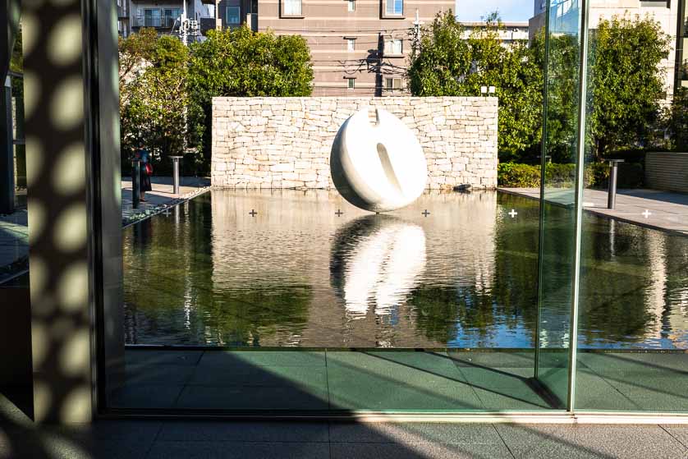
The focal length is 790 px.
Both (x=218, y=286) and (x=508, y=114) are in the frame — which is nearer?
(x=218, y=286)

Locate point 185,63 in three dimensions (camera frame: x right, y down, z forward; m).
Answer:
(-7.27, -7.63, 36.28)

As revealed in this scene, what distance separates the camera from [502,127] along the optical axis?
29.6 meters

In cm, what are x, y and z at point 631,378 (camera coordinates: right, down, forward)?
(187, 97, 513)

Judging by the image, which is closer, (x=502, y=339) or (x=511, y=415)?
(x=511, y=415)

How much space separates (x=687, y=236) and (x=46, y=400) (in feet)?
40.7

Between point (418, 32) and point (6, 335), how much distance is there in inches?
1617

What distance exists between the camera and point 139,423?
4348 millimetres

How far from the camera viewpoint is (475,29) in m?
32.9

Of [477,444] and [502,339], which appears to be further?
[502,339]

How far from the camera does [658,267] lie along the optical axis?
417 inches

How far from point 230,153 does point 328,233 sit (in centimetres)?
1433

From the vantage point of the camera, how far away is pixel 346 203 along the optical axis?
68.5 feet

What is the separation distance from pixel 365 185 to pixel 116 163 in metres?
12.0

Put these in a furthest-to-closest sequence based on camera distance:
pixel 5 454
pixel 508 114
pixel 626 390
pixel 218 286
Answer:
pixel 508 114
pixel 218 286
pixel 626 390
pixel 5 454

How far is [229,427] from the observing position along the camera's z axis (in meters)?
4.30

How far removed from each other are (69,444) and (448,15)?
3529cm

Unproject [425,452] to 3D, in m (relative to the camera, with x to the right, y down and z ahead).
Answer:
(0.41, 1.12, 3.97)

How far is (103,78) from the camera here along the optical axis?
4.48 meters

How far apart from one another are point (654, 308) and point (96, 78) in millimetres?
6004

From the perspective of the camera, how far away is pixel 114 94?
15.4ft

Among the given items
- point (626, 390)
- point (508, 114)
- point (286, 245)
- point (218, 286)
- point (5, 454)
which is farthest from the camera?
point (508, 114)

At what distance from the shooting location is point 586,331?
6148 millimetres
